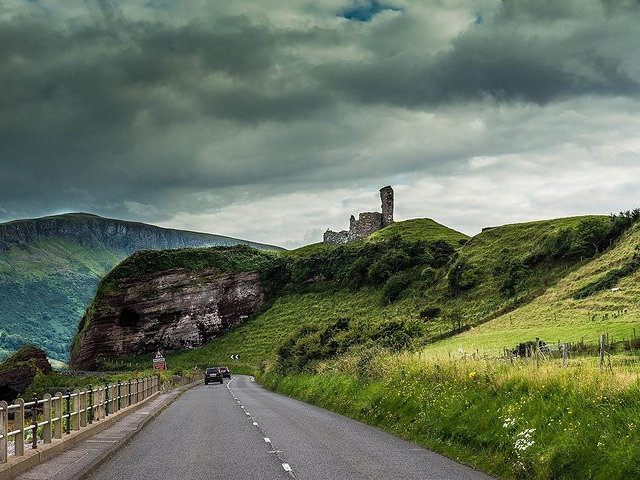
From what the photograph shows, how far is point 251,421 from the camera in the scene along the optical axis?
89.0ft

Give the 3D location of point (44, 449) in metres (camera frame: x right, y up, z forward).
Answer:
(-6.38, -4.85, 16.53)

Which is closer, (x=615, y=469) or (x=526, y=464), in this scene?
(x=615, y=469)

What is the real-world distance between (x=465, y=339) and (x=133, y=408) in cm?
4310

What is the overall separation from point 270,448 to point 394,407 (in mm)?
6628

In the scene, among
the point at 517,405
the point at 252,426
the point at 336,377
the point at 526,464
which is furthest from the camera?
the point at 336,377

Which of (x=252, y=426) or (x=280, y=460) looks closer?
(x=280, y=460)

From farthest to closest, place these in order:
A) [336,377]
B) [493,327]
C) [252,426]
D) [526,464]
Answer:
1. [493,327]
2. [336,377]
3. [252,426]
4. [526,464]

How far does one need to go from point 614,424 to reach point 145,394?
109 ft

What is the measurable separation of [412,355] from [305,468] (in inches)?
643

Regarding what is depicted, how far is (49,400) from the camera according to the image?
1726 cm

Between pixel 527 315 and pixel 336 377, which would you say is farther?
pixel 527 315

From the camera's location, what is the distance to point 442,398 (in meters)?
20.0

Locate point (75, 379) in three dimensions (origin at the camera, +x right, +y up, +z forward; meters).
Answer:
(-25.53, -14.57, 74.62)

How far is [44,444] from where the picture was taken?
17.4 metres

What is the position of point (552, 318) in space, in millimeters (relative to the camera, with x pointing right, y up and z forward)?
(23739, -8024, 73748)

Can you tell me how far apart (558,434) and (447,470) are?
2.29m

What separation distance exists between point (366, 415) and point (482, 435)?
1032cm

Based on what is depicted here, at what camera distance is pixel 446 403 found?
1940 centimetres

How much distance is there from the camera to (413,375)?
25.0m

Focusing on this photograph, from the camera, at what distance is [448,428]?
59.1 feet

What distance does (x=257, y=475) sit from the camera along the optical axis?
13873 millimetres

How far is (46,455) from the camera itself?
16.5 meters
